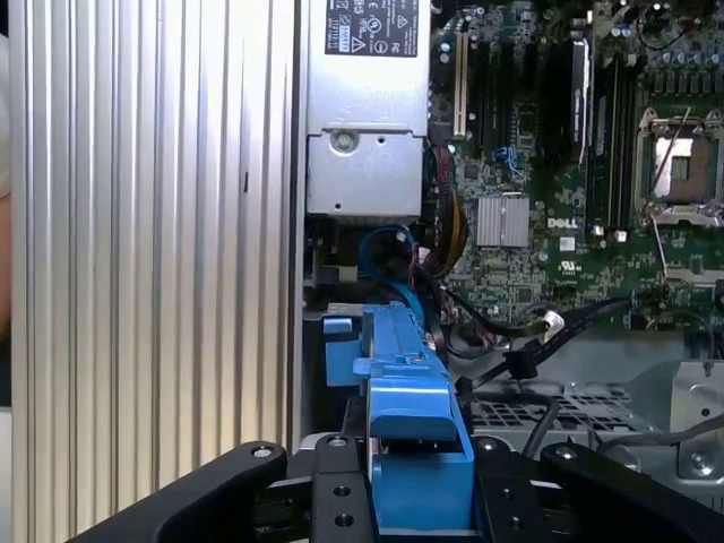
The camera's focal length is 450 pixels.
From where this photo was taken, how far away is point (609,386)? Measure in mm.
408
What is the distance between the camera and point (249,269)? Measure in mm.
414
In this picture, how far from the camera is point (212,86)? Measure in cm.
40.5
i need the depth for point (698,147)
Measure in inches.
15.0
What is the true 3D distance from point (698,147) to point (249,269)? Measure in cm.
40.9
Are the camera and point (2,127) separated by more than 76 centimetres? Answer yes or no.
no
